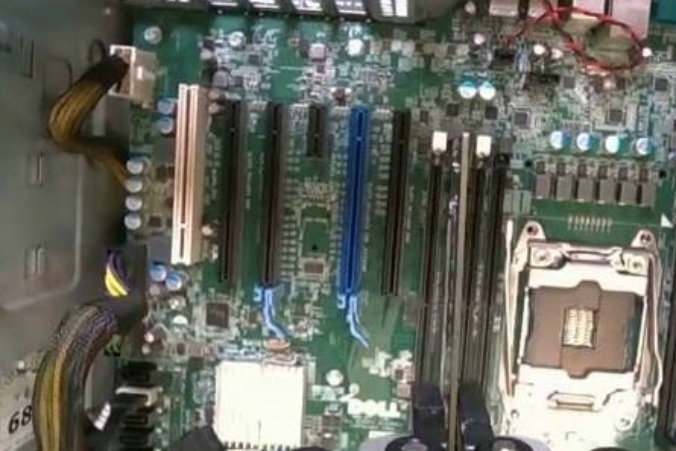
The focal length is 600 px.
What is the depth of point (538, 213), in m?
0.295
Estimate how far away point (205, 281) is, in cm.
30.2
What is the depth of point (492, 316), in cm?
29.4
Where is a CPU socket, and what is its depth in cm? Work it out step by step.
Pixel: (578, 322)
Edge pixels: (510, 342), (656, 347)
Span in the image = sqrt((656 - 510)^2 + (347 - 342)^2) = 146 px
Physical span: about 7.4 cm
Depth = focal length * physical span / span in the image = 600 * 7.4 / 146 = 30.4 cm
